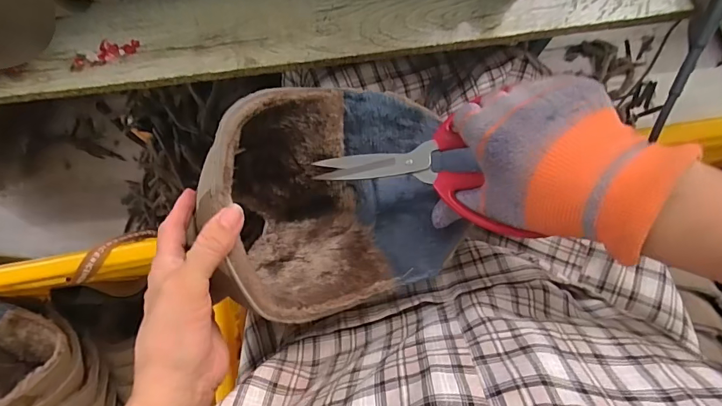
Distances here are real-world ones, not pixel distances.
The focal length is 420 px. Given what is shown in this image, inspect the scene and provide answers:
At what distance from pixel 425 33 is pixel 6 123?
89.2cm

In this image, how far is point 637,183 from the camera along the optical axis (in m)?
0.213

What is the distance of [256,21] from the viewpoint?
38.7 centimetres

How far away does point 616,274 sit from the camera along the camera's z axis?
357mm

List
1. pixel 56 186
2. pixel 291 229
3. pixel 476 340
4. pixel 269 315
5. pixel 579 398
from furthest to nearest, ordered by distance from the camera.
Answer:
pixel 56 186
pixel 291 229
pixel 269 315
pixel 476 340
pixel 579 398

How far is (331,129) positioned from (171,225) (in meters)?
0.140

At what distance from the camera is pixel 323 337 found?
0.324 meters

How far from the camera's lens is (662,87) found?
34.08 inches

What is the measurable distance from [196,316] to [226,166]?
99 millimetres

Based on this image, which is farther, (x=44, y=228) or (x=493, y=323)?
(x=44, y=228)

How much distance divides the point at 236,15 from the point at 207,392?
12.35 inches

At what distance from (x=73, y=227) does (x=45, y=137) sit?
0.817 ft

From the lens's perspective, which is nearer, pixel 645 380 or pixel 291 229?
pixel 645 380

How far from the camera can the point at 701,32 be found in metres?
0.336

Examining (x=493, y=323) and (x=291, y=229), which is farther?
(x=291, y=229)

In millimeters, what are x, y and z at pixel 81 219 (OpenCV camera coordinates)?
(-694, 41, 1055)

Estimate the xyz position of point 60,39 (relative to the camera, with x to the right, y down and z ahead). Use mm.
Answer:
(-280, -152, 395)

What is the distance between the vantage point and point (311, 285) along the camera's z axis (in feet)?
1.008

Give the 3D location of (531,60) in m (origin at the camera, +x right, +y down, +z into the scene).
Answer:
(0.163, -0.135, 0.404)

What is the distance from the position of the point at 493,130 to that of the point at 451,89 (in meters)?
0.183

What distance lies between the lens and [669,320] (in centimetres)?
33.4

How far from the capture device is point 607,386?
20.1 centimetres

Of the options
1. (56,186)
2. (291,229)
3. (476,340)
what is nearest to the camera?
(476,340)
